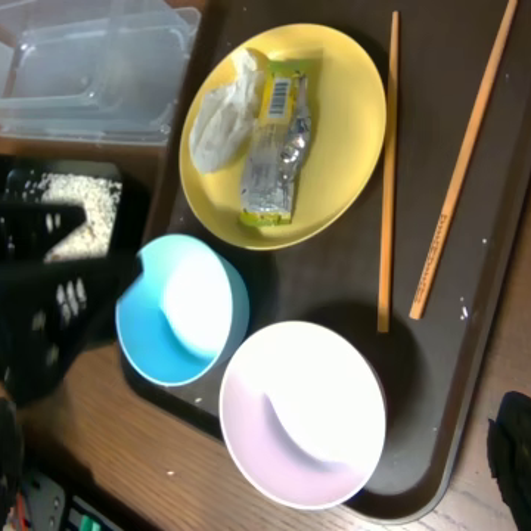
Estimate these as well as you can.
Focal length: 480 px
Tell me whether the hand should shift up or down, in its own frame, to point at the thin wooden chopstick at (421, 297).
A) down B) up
A)
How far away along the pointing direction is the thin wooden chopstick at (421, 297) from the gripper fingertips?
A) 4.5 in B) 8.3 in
B)
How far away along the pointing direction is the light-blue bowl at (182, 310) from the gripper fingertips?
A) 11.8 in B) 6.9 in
A)
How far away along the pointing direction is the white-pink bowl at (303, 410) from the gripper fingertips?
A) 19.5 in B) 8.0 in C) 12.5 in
B)
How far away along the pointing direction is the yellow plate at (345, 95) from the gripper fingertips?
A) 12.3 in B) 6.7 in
A)
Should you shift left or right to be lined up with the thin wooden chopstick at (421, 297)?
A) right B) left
A)
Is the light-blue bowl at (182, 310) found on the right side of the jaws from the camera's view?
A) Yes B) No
B)
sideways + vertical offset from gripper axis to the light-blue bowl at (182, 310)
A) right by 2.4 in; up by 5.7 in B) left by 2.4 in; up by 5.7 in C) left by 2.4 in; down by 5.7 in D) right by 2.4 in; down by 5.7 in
C)
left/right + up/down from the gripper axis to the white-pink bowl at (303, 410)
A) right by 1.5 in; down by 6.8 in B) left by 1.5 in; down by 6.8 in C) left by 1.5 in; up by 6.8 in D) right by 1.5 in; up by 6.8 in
A)
